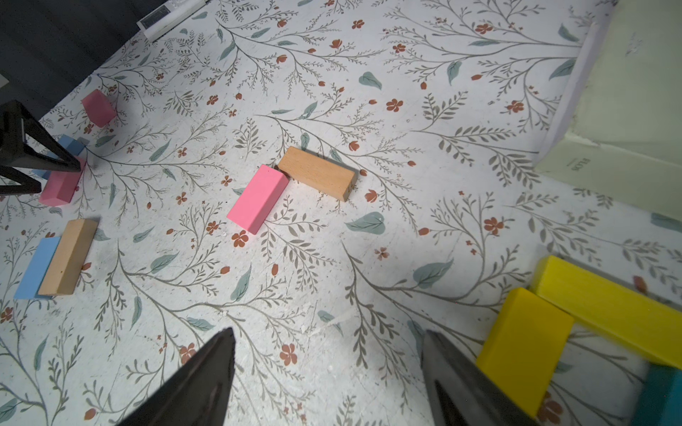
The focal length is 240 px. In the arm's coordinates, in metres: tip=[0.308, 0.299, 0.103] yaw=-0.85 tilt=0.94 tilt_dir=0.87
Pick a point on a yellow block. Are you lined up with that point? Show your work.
Yellow block: at (519, 355)
Going straight down, the gripper lands at: (356, 342)
Offset right in the picture ≈ 0.099 m
Offset up in the picture ≈ -0.006 m
Picture right, in the arm's axes = (cos(yaw), sin(yaw)) = (cos(-0.85), sin(-0.85)) = (0.660, -0.751)
Picture up, in the arm's axes = (-sin(yaw), cos(yaw)) = (0.751, 0.660)
Move = offset right * picture right + offset up * picture up = 0.099 * (0.660, -0.751) + (-0.006) * (0.751, 0.660) = (0.061, -0.078) m
Goal = tip + move = (0.308, 0.299) + (0.061, -0.078) = (0.369, 0.221) m
Distance to move = sqrt(0.061^2 + (-0.078)^2) = 0.099 m
Lined up (within 0.02 m)? 0.099 >= 0.02, so no
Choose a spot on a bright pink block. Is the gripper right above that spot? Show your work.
Bright pink block: at (62, 181)
Going straight down, the gripper lands at: (356, 342)
Offset right in the picture ≈ -0.358 m
Offset up in the picture ≈ 0.163 m
Picture right, in the arm's axes = (cos(yaw), sin(yaw)) = (cos(-0.85), sin(-0.85)) = (0.660, -0.751)
Picture up, in the arm's axes = (-sin(yaw), cos(yaw)) = (0.751, 0.660)
Move = offset right * picture right + offset up * picture up = -0.358 * (0.660, -0.751) + 0.163 * (0.751, 0.660) = (-0.114, 0.376) m
Goal = tip + move = (0.308, 0.299) + (-0.114, 0.376) = (0.194, 0.675) m
Distance to move = sqrt((-0.114)^2 + 0.376^2) = 0.393 m
Lined up (within 0.02 m)? 0.393 >= 0.02, so no
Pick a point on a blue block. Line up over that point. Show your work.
Blue block: at (48, 247)
Going straight down, the gripper lands at: (356, 342)
Offset right in the picture ≈ -0.329 m
Offset up in the picture ≈ 0.081 m
Picture right, in the arm's axes = (cos(yaw), sin(yaw)) = (cos(-0.85), sin(-0.85)) = (0.660, -0.751)
Picture up, in the arm's axes = (-sin(yaw), cos(yaw)) = (0.751, 0.660)
Move = offset right * picture right + offset up * picture up = -0.329 * (0.660, -0.751) + 0.081 * (0.751, 0.660) = (-0.156, 0.301) m
Goal = tip + move = (0.308, 0.299) + (-0.156, 0.301) = (0.152, 0.600) m
Distance to move = sqrt((-0.156)^2 + 0.301^2) = 0.339 m
Already lined up (within 0.02 m)? 0.339 >= 0.02, so no
